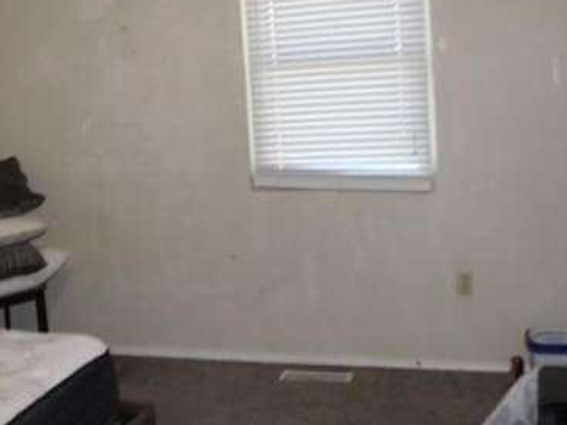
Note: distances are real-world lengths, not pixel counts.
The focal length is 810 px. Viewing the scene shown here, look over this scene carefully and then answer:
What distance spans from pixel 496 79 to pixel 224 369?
6.35ft

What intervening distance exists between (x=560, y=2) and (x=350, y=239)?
1457 millimetres

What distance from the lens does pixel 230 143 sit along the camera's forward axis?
163 inches

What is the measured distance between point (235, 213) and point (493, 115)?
1354 millimetres

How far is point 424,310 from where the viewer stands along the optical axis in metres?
4.06

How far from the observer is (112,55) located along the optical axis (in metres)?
4.23

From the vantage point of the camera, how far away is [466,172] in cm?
390

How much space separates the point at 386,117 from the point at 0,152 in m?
2.16

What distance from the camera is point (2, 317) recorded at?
4639mm

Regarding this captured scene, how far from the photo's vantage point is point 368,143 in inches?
157

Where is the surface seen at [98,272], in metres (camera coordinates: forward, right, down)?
(4.46, -1.02, 0.33)

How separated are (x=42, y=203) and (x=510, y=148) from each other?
244 centimetres

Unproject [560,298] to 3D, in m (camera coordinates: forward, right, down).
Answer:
(3.89, 1.28, 0.40)

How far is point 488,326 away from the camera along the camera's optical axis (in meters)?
3.99

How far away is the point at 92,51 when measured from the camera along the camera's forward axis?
4.26 metres

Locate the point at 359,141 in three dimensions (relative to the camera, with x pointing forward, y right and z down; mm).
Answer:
(4009, 371, -347)

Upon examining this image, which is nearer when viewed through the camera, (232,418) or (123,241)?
(232,418)

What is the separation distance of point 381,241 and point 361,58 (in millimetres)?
899

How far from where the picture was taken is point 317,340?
4.20 m
